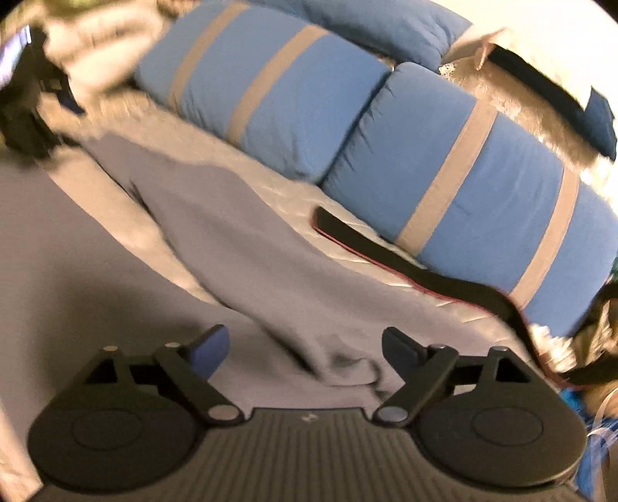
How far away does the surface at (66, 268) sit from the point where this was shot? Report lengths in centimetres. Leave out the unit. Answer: 16.2
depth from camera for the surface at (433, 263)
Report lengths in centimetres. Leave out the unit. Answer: 44.0
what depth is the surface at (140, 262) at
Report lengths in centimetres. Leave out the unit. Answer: 21.0
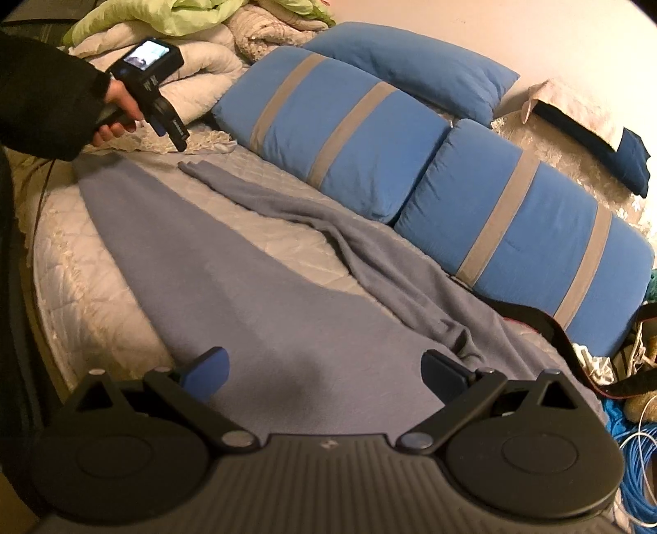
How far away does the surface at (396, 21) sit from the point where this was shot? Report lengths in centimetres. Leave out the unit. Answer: 79.3
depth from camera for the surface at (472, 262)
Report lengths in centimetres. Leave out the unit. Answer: 54.4
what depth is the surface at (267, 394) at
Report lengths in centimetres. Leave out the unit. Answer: 19.5
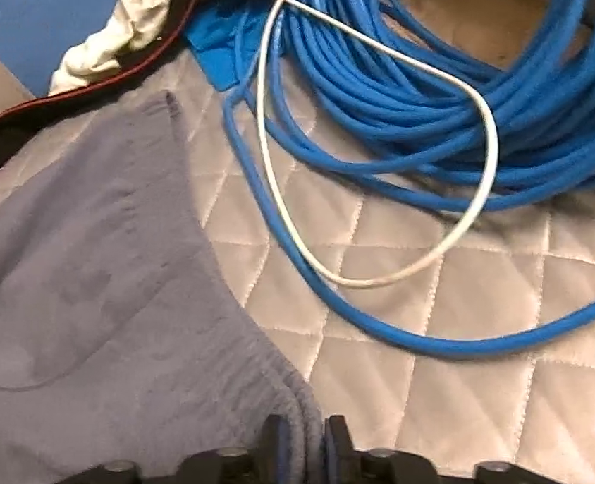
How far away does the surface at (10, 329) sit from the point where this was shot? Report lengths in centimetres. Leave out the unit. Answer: 30.2
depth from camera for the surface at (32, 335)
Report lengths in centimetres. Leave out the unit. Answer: 28.9
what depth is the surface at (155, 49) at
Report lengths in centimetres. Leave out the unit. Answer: 39.4
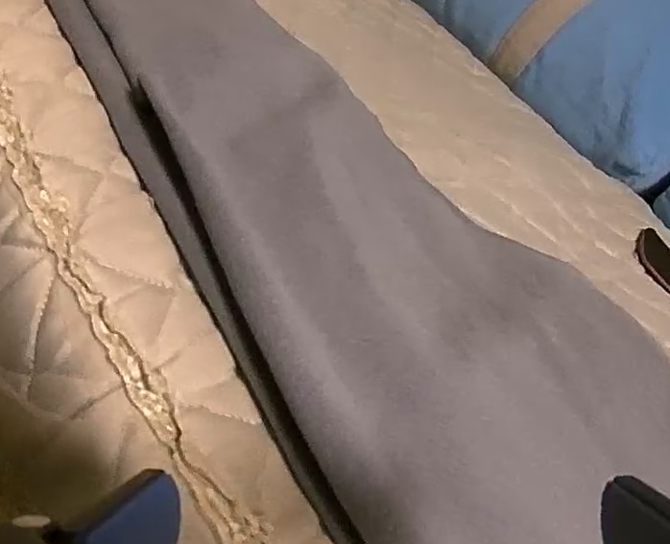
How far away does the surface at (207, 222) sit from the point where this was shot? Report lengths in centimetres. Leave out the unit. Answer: 25.5
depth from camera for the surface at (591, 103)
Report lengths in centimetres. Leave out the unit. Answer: 65.1
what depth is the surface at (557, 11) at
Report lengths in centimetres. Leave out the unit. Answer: 67.1
